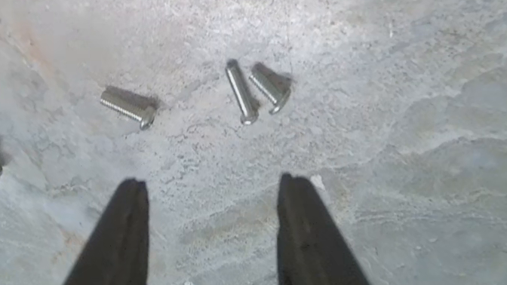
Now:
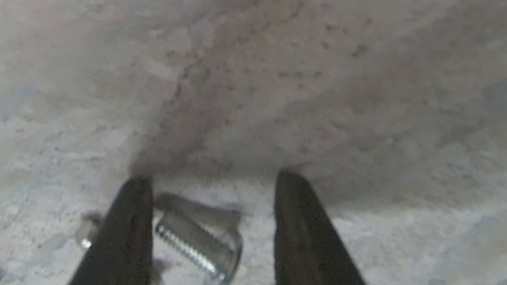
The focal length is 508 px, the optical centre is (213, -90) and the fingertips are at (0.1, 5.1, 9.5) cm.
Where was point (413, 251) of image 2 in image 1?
[378, 121]
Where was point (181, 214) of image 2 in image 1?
[261, 75]
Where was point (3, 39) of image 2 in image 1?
out of view
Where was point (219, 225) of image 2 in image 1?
[280, 85]
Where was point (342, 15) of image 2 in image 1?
out of view
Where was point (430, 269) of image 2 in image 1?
[387, 136]
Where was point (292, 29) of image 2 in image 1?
out of view
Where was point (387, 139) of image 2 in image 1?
[366, 44]
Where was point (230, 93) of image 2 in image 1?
[295, 7]
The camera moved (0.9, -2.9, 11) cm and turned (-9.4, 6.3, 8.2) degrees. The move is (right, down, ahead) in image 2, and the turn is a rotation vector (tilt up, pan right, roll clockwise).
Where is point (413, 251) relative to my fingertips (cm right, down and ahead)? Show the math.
Same point in image 1: (378, 121)
Lens distortion: small
Without the rotation = (378, 121) rotated by (9.4, -6.3, -8.2) degrees = (332, 5)
Parallax in y = 5 - 251 = -246 px
Pixels from centre = 5 - (-90) = 95 px
Depth = (focal length · move down - pixels from centre · move ahead) / parallax = (508 · (-2.9) - 95 · 11) / (-246) = (-1473.2 - 1045) / (-246) = -2518.2 / (-246) = 10.2 cm
Right of the camera ≈ 4.0 cm
Down from the camera ≈ 6.4 cm
From the fingertips = (right, down, depth) - fingertips = (4.0, 6.4, 10.2) - (0.1, 5.1, 9.5) = (3.9, 1.3, 0.7) cm
Between the fingers? maybe
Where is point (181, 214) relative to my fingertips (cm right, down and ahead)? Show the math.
Same point in image 1: (261, 75)
Lens distortion: small
Without the rotation = (261, 75) rotated by (9.4, -6.3, -8.2) degrees = (221, -18)
Parallax in y = -18 - 214 = -232 px
Pixels from centre = -18 - (-90) = 72 px
Depth = (focal length · move down - pixels from centre · move ahead) / parallax = (508 · (-2.9) - 72 · 11) / (-232) = (-1473.2 - 792) / (-232) = -2265.2 / (-232) = 9.8 cm
Right of the camera ≈ -0.6 cm
Down from the camera ≈ 5.4 cm
From the fingertips = (right, down, depth) - fingertips = (-0.6, 5.4, 9.8) - (0.1, 5.1, 9.5) = (-0.7, 0.3, 0.3) cm
Between the fingers? yes
